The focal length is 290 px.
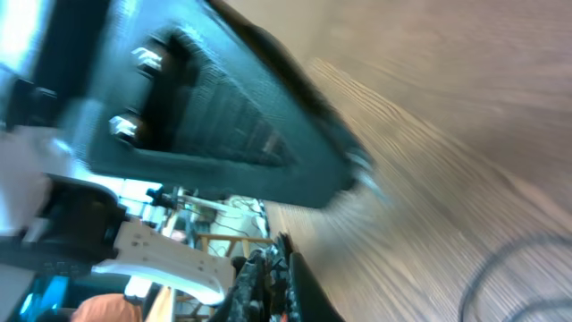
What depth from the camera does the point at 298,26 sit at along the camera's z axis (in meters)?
0.878

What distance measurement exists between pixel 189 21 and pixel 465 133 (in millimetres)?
378

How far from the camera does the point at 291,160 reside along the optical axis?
0.078 metres

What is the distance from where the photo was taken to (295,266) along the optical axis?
80mm

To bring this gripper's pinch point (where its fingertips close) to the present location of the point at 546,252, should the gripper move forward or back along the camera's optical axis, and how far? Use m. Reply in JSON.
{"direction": "forward", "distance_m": 0.157}

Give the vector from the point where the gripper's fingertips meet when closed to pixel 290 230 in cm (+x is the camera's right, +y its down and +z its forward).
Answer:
(1.6, 12.9, 58.1)

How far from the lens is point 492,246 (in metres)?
0.291

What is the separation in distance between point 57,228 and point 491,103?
1.654ft

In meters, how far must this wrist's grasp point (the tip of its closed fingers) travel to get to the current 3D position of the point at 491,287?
0.290

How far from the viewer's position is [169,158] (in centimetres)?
8.5

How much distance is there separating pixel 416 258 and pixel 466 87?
0.762 ft

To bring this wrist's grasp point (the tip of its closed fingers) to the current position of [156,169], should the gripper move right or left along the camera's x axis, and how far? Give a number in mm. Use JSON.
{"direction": "left", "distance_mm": 37}

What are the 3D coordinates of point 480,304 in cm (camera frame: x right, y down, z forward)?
(19.5, 14.3, 28.4)

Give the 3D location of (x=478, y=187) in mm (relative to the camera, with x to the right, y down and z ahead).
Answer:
(219, 31, 323)

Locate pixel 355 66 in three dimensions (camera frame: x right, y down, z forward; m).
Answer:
(0.162, -0.210, 0.653)

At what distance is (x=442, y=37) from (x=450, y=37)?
0.64 inches

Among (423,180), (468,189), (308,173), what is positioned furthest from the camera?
(423,180)

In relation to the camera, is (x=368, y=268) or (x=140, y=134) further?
(x=368, y=268)

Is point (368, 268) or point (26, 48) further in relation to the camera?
point (368, 268)

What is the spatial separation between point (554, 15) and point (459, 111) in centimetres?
12.9

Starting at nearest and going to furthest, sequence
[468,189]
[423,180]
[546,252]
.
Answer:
[546,252], [468,189], [423,180]

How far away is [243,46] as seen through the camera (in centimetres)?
7.5

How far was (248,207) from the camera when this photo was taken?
11.721ft

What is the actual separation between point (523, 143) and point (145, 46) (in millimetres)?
359

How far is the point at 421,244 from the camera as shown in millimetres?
363

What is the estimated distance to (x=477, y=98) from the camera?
0.358 m

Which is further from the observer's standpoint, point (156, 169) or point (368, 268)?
point (368, 268)
